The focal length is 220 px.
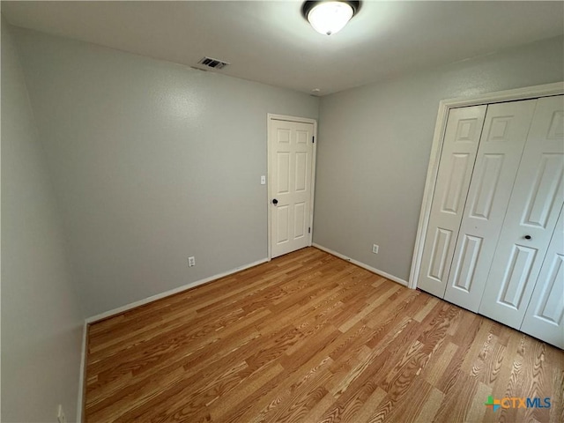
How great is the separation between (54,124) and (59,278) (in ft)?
3.79

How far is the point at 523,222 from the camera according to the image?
184 centimetres

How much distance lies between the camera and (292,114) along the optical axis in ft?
9.84

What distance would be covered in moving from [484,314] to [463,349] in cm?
61

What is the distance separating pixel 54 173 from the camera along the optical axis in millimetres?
1702

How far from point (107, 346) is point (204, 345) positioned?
80 centimetres

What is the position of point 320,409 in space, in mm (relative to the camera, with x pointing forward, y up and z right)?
(1377, -1257, 244)

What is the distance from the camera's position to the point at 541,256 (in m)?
1.79

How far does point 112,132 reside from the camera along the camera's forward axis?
1.87 meters

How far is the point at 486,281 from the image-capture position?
2098 millimetres

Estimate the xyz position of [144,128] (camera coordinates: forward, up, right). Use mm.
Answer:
(1997, 767, -1263)

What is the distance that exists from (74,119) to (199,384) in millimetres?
2224

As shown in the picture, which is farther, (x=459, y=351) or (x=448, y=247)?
(x=448, y=247)

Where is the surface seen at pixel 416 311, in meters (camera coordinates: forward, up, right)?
(2.23, -1.03, 1.38)

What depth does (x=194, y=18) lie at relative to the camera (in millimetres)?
1378

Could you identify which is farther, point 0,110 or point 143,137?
point 143,137

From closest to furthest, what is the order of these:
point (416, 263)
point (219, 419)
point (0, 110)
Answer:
point (0, 110)
point (219, 419)
point (416, 263)

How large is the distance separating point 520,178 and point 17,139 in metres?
3.51

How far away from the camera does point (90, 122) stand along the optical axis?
5.81ft

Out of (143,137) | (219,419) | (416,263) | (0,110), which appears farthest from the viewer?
(416,263)

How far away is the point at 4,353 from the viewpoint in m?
0.72

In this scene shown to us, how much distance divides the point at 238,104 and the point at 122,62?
1079 millimetres
